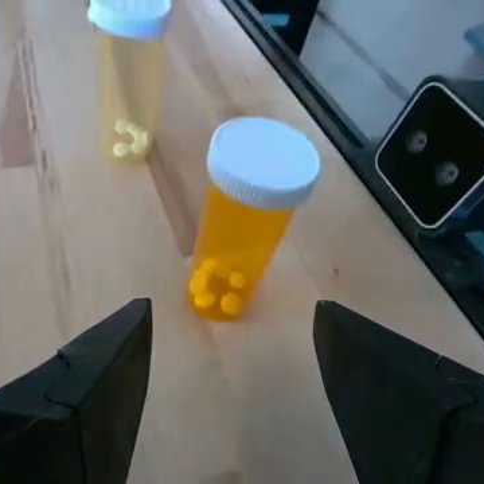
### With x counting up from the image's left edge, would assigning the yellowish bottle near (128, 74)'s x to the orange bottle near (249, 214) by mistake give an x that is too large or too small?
Too small.

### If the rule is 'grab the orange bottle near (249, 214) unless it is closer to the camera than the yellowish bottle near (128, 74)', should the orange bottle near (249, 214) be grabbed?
No.

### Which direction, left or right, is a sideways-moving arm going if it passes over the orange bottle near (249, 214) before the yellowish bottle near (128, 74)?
Left.

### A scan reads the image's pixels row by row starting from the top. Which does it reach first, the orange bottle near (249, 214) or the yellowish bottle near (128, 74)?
The yellowish bottle.

